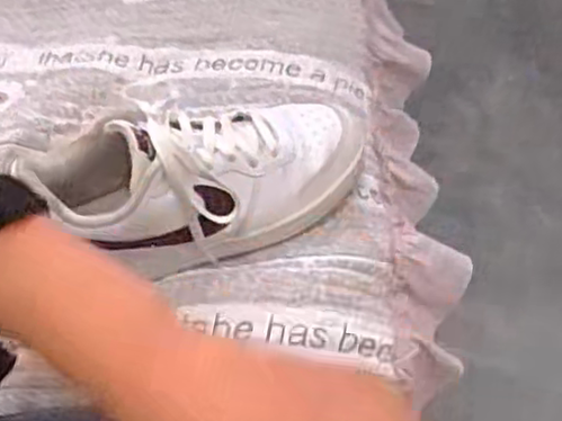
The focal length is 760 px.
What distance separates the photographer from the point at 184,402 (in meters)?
0.281

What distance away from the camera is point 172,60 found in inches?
25.49

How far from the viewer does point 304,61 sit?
0.652 m

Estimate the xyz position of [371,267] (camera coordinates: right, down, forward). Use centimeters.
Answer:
(6.5, 4.1, 54.1)

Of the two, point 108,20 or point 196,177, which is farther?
point 108,20

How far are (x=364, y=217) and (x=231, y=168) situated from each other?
0.410ft

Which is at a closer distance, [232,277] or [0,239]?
[0,239]

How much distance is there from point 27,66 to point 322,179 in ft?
0.936

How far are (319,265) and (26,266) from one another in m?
0.276

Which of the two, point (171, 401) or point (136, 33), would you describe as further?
point (136, 33)

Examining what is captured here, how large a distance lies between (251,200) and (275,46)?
0.201 m

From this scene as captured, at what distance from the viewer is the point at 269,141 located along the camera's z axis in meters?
0.527

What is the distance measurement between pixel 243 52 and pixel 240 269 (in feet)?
0.705

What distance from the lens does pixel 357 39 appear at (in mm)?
708

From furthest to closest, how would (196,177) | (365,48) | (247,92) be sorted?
(365,48), (247,92), (196,177)

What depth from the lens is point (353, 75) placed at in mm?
667

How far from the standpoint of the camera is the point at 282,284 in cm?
51.9

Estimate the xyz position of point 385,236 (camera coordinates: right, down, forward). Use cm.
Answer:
(7.9, 2.0, 56.7)

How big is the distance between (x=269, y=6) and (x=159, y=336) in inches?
18.67

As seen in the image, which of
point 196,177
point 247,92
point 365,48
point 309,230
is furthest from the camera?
point 365,48

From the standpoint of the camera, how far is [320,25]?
694 millimetres

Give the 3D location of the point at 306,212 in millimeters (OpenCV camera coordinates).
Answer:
(19, 1, 540)

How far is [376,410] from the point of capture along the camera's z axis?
0.910 ft
